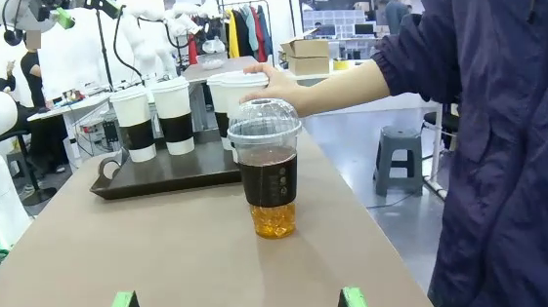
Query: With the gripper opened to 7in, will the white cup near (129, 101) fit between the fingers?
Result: yes
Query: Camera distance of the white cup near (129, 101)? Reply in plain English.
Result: The distance from the camera to the white cup near (129, 101) is 0.731m.
